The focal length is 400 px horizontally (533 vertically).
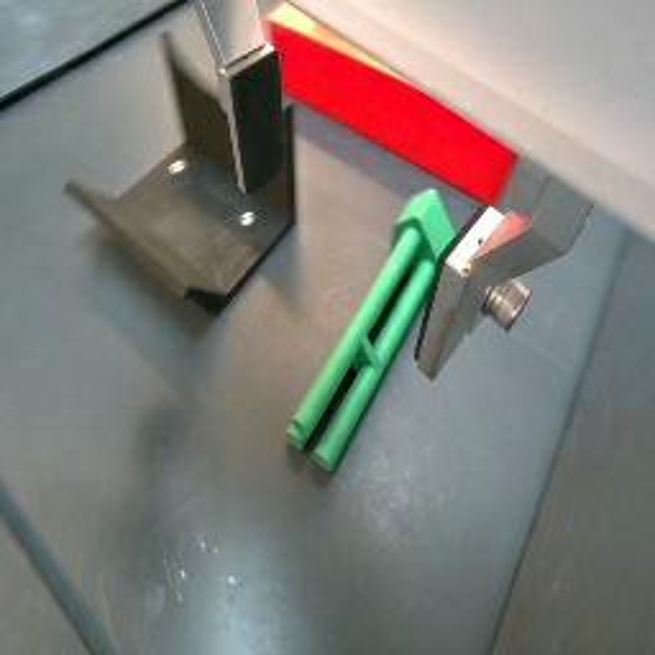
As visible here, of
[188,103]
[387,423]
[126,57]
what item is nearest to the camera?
[387,423]

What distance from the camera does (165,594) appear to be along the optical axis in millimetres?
192

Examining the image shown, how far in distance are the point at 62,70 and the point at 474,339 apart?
0.43 m

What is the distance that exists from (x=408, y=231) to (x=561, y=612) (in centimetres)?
17.0

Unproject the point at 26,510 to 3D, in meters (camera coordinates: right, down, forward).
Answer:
(-0.155, 0.073, 0.209)

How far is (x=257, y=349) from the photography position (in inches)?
10.08

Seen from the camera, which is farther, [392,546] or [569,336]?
[569,336]

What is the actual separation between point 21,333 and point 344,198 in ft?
0.78

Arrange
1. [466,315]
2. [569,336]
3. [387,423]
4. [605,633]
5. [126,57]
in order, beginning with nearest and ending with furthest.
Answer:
[466,315] → [605,633] → [387,423] → [569,336] → [126,57]

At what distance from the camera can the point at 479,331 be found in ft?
0.87

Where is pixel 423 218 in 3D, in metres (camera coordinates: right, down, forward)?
(0.066, -0.052, 0.254)

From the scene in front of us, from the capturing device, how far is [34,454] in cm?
22.3

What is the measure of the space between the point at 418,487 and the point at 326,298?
0.11 m

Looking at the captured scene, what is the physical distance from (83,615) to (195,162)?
0.25m

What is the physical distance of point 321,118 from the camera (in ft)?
1.21

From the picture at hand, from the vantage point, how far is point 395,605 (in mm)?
191

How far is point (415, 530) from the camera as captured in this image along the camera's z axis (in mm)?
207

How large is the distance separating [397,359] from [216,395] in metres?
0.11

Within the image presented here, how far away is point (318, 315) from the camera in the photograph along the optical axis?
0.27 m

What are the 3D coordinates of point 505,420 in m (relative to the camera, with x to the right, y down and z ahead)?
(0.110, 0.042, 0.235)

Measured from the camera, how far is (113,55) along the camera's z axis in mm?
418

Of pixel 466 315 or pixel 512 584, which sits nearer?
pixel 466 315

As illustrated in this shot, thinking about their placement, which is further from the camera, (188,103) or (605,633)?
(188,103)
